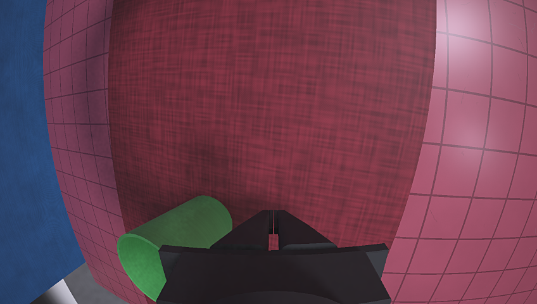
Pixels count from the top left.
distance from fingertips to the cup (mm) ... 91
sideways offset of the spot at [505, 131] from fingertips (mm; count right as positive) ... 219
move to the spot at [90, 82] in tool frame (mm; positive means right and up and forward) ... [-263, 106, 154]
end effector approach offset of the spot at [326, 113] (mm) ... 66
TCP lateral offset to the spot at [326, 113] (mm; count right as positive) ... 45
fingertip advance needed to reach the spot at [505, 131] (mm) ... 19
